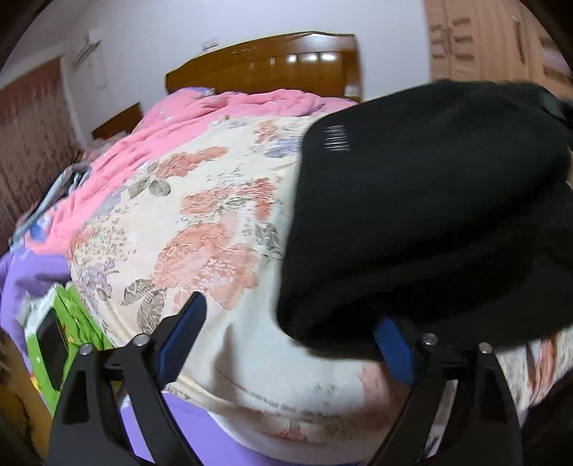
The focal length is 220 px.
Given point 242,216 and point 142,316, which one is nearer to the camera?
point 142,316

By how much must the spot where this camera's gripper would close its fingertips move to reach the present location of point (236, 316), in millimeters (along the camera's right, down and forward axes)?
(-32, 17, 6)

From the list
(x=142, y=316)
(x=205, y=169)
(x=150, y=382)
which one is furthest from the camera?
(x=205, y=169)

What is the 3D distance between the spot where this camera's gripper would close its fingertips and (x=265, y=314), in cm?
2.0

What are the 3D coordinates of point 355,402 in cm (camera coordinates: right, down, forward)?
(3.8, 8.8, 9.0)

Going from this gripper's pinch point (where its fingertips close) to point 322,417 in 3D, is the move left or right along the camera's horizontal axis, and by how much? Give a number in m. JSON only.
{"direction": "right", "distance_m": 0.020}

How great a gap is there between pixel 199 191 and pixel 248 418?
25.5 centimetres

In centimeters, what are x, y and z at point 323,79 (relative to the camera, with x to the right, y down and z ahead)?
(28.2, -115.6, 130.5)

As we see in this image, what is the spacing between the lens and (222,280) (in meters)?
0.157

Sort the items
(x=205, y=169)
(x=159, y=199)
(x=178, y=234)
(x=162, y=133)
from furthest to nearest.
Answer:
(x=162, y=133) → (x=205, y=169) → (x=159, y=199) → (x=178, y=234)

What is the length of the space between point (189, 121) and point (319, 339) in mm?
1163

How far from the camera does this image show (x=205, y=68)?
4.699ft

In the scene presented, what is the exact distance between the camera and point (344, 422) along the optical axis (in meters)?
0.084

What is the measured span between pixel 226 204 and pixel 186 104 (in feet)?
4.722

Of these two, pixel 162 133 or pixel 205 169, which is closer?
pixel 205 169

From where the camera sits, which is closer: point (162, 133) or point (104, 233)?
point (104, 233)

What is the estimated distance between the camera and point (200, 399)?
0.352 feet

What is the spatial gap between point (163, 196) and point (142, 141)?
0.914 metres

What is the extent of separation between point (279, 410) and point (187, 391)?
0.217 feet

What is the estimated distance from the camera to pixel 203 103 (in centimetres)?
107.5

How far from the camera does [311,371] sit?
10.7 cm

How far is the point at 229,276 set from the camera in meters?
0.159

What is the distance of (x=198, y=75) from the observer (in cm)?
147.1

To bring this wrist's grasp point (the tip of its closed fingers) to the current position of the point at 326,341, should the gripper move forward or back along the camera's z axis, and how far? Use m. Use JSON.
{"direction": "back", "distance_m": 0.031}

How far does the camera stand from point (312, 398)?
9.6 cm

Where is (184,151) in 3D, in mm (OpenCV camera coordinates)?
(-208, -177, 397)

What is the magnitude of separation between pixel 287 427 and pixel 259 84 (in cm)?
187.0
